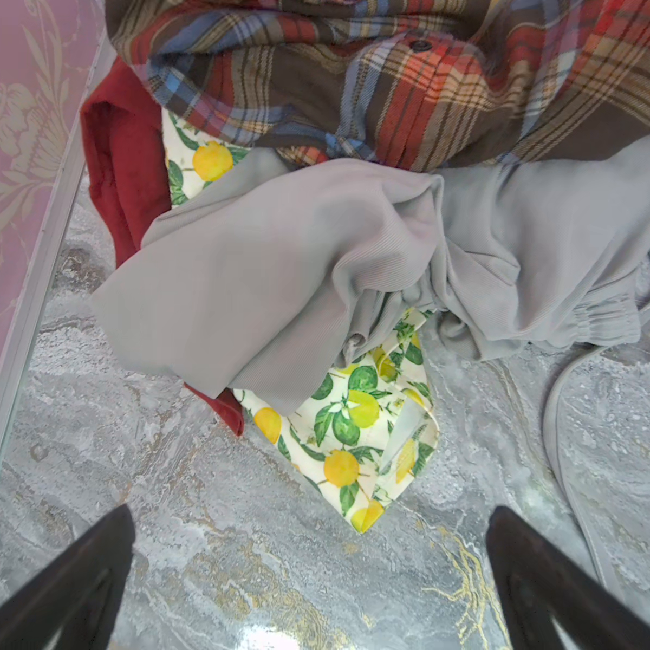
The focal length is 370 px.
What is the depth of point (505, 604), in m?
0.085
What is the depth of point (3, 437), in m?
0.282
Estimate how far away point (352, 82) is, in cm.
19.8
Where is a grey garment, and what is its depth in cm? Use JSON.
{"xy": [282, 272], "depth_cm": 19.6}
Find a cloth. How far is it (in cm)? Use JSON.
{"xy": [408, 84], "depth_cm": 19.6}
